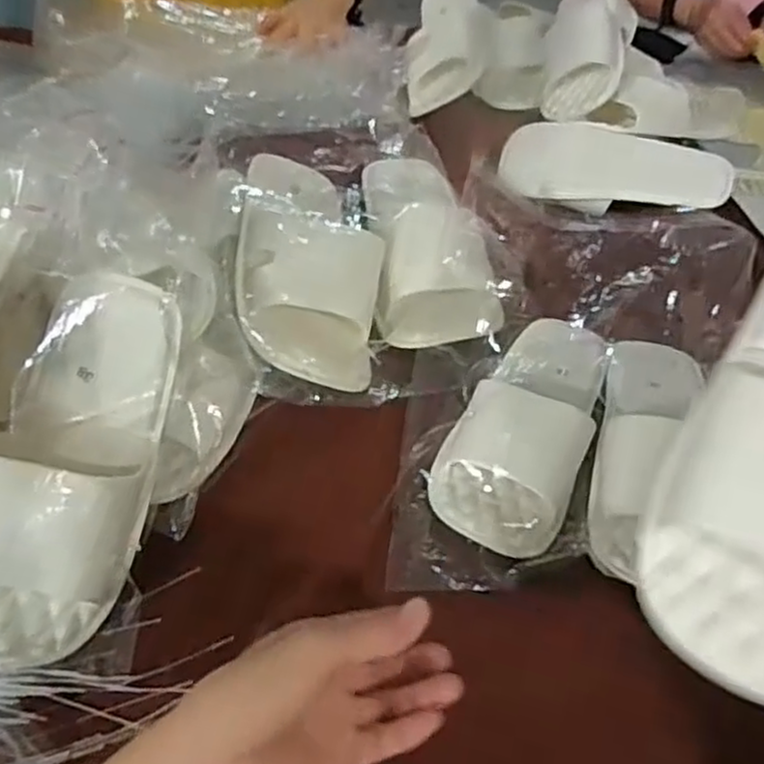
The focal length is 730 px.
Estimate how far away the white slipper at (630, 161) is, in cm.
77.0
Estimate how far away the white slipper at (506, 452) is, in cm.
54.5
